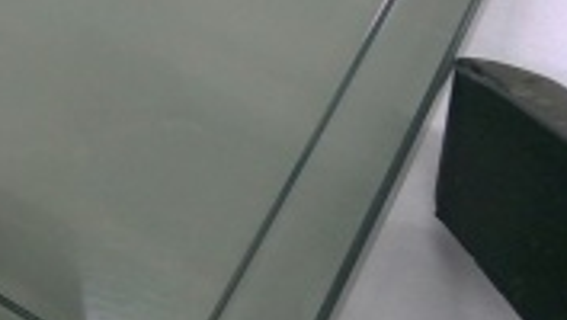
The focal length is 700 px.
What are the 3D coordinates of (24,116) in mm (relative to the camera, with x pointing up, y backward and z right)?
(8, -121, -47)

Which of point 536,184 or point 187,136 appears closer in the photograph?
point 536,184

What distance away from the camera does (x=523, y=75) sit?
90 millimetres

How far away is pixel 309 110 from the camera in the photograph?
0.121 metres

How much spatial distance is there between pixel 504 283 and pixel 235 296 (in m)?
0.040

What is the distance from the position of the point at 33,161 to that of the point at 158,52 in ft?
0.100

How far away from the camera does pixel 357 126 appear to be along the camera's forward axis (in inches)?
4.71

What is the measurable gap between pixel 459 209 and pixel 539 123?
0.022m

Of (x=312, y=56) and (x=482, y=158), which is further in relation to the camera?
(x=312, y=56)

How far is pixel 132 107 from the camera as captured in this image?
0.123 meters

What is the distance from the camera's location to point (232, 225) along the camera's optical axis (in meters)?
0.114

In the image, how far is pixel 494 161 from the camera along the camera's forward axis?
0.288 feet

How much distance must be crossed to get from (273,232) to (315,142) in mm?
17

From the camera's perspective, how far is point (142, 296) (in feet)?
0.359

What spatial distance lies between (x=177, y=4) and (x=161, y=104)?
0.021 meters

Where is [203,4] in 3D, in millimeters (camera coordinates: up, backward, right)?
(30, -131, -15)

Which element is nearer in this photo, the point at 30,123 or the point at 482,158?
the point at 482,158

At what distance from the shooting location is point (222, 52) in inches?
4.99

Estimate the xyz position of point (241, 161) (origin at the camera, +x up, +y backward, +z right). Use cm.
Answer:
(0.0, -11.8, -0.7)

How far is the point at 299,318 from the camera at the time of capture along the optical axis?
10.8cm
